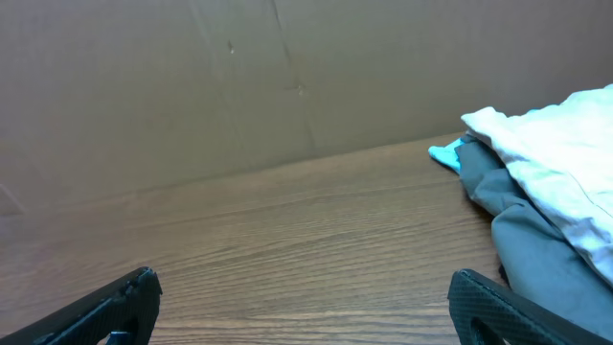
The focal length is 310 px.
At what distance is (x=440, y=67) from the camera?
0.556 m

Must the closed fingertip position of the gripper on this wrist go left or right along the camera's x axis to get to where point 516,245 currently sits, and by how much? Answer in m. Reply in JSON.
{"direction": "right", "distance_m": 0.177}

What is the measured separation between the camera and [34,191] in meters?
0.781

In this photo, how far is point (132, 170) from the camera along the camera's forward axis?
719 mm

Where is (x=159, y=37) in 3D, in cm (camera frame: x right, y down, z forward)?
(-26.9, -24.9, 57.6)

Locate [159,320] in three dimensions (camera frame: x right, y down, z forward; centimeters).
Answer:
(-16.5, 17.1, 35.3)

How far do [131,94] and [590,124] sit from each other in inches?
29.24

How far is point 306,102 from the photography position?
60.8 cm

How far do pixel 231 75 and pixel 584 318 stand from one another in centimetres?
58.3

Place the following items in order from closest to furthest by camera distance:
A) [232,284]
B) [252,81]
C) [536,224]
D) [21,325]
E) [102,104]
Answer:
[536,224], [232,284], [21,325], [252,81], [102,104]

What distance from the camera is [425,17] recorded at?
523mm

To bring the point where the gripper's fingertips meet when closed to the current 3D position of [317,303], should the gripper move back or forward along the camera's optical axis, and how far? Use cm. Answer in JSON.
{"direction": "forward", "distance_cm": 22.3}

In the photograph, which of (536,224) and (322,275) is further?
(322,275)

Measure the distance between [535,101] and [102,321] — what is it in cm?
70.1

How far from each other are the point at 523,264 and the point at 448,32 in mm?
431

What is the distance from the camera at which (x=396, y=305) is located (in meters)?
0.292

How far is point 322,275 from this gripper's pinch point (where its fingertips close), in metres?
0.271

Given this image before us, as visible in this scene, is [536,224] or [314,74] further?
[314,74]

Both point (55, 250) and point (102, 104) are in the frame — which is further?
point (102, 104)

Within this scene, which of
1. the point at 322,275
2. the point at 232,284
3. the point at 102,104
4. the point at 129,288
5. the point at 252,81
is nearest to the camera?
the point at 129,288

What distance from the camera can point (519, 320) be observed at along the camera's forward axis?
0.065 metres

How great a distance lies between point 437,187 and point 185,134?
50.6 centimetres

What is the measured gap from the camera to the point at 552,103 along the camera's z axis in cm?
56.1

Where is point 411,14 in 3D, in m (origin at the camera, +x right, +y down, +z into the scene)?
(0.183, -0.265, 0.524)

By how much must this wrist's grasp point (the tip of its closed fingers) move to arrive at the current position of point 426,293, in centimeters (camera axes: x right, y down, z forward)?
(11.8, 8.2, 20.0)

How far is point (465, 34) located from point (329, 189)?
353mm

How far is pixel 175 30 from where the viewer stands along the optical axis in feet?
1.862
